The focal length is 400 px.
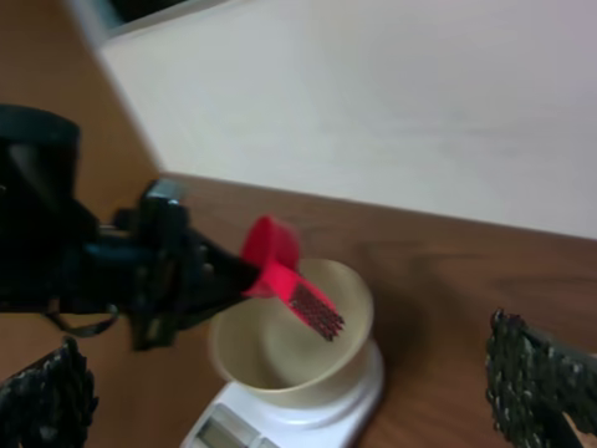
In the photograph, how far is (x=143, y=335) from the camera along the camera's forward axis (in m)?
0.274

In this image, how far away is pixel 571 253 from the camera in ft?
1.625

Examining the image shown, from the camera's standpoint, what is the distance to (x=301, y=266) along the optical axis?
46.8 cm

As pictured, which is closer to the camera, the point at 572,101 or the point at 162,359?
the point at 572,101

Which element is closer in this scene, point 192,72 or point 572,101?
point 572,101

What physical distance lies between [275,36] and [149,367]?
0.511m

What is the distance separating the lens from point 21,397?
0.073m

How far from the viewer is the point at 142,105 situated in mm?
960

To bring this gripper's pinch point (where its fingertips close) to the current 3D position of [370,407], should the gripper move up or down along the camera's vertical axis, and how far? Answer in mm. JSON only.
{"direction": "down", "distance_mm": 147}

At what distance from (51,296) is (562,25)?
0.483m

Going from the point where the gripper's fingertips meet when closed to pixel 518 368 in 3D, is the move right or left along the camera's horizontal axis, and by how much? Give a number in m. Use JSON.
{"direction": "right", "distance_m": 0.049}

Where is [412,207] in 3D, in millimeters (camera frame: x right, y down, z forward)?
(177, -26, 642)

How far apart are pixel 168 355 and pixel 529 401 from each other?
556 millimetres

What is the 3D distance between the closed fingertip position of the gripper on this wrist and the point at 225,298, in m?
0.209

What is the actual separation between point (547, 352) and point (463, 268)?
1.573 ft

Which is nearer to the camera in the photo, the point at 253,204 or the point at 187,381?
the point at 187,381

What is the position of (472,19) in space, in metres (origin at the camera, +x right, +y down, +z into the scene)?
(0.181, -0.215, 0.430)

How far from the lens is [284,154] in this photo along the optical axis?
2.475ft

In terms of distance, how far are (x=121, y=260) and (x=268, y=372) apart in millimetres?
248

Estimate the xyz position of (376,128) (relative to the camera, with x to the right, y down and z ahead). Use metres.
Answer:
(0.111, -0.138, 0.590)

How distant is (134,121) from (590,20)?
0.957 meters

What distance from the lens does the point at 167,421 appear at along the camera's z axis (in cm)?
47.5

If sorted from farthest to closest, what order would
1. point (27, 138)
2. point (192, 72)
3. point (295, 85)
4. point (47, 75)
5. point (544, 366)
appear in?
point (47, 75) > point (192, 72) > point (295, 85) > point (27, 138) > point (544, 366)

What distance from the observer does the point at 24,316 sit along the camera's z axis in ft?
2.474

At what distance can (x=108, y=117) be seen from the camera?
3.227 feet

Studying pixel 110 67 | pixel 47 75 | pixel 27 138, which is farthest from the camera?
pixel 110 67

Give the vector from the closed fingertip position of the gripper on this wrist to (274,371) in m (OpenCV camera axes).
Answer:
(-0.021, 0.129, 0.351)
